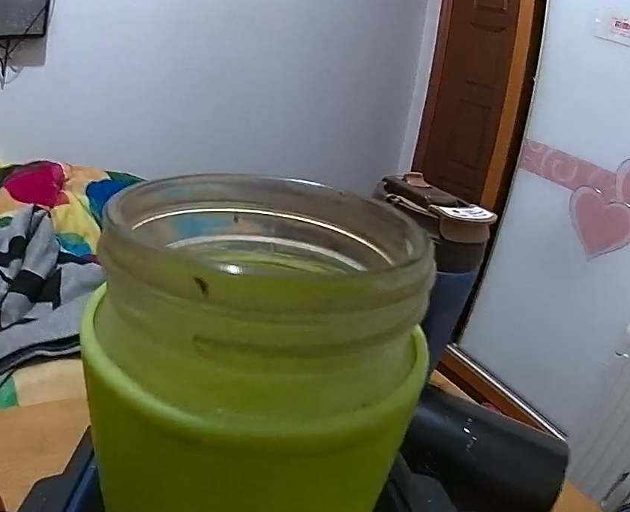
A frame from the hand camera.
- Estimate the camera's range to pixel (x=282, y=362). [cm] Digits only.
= 5.5
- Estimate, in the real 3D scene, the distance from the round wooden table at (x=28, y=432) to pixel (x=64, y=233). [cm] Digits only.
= 58.9
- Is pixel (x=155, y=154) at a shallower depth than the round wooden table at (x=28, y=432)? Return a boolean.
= false
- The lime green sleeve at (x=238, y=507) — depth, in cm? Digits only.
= 5.8
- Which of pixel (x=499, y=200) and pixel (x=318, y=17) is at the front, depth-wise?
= pixel (x=499, y=200)
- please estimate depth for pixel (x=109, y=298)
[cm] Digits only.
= 6.1
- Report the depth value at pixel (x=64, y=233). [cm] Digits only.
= 73.0
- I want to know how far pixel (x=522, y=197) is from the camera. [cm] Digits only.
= 141.0
